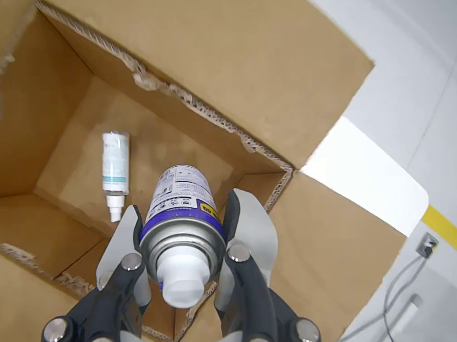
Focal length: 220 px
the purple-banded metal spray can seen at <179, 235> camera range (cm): 10
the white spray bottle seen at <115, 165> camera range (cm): 31
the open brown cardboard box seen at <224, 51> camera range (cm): 19
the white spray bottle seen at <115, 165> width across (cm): 4
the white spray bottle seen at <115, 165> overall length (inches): 5
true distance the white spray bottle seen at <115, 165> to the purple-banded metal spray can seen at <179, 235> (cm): 26
